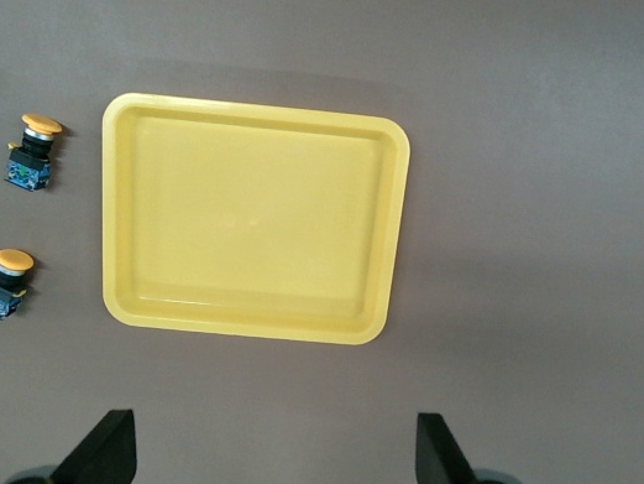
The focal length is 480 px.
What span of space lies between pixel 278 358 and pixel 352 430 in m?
0.141

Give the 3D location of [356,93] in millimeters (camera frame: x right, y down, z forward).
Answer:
(38, -165, 535)

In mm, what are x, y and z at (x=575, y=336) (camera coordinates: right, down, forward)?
(321, 119, 606)

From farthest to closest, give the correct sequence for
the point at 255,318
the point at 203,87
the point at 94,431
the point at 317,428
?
1. the point at 317,428
2. the point at 255,318
3. the point at 203,87
4. the point at 94,431

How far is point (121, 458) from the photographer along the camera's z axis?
5.41 inches

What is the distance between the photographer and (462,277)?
0.585 meters

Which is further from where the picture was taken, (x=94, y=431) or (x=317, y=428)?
(x=317, y=428)

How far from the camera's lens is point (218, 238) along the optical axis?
0.568 metres

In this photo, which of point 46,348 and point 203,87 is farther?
point 46,348

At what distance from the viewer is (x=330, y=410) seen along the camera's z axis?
2.033 ft

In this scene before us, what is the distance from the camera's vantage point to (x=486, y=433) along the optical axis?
2.076ft

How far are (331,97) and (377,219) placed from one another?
0.149 metres

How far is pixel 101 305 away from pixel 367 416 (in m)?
0.366

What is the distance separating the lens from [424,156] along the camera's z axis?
1.813 feet

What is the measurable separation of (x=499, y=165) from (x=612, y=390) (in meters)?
0.339

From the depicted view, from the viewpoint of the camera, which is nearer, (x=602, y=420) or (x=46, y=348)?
(x=46, y=348)

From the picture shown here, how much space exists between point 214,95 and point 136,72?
8.9cm

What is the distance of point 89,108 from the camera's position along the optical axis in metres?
0.531

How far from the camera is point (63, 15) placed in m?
0.509

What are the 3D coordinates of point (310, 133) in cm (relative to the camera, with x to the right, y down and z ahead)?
(-1.3, -12.3, 54.5)

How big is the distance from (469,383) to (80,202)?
52.8cm

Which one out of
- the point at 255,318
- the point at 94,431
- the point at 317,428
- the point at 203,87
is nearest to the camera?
the point at 94,431

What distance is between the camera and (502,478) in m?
0.649
